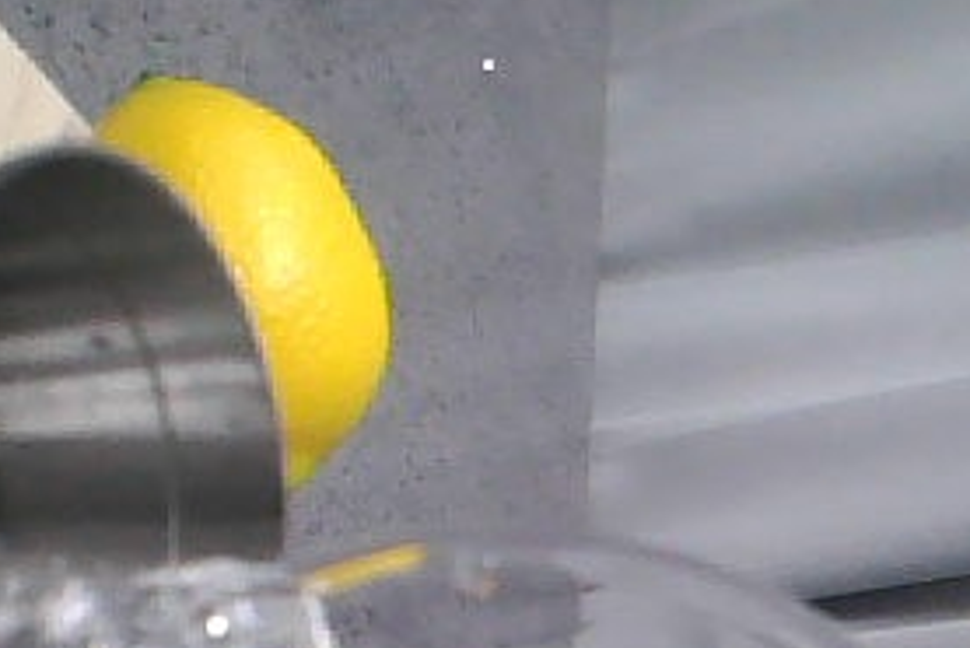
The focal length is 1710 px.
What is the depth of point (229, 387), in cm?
14.1
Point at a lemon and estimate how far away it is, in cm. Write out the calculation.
Position in the image: (253, 176)
Edges: (178, 78), (362, 416)
Size in pixels = sqrt((362 - 178)**2 + (416 - 78)**2) = 385 px
Actual size ~ 7.8 cm
Distance = focal length * actual size / size in pixels = 1710 * 7.8 / 385 = 34.6 cm
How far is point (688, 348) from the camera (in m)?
0.78
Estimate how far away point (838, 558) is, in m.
0.69
